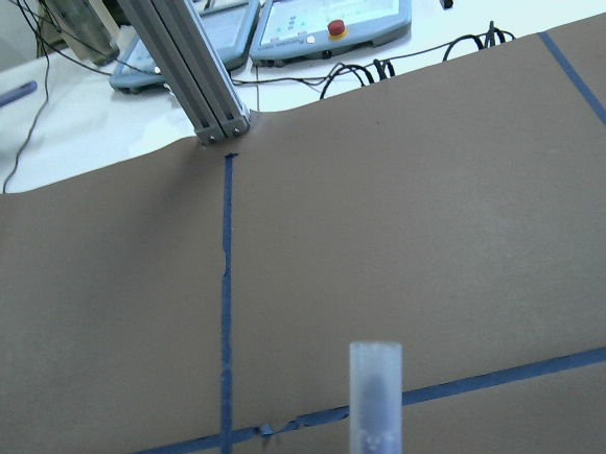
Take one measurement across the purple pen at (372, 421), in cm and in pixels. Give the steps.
True size ≈ 1.5 cm
Opposite edges: (350, 421), (400, 421)
Apparent size = 400 − 350 = 50 px
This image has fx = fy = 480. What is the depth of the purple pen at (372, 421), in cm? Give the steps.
Distance = focal length × true size / apparent size = 480 × 1.5 / 50 = 14.4 cm
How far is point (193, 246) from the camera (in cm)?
52.0
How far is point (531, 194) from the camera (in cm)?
44.4
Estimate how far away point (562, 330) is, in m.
0.361
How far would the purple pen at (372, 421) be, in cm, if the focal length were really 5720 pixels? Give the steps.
Distance = focal length × true size / apparent size = 5720 × 1.5 / 50 = 171.6 cm
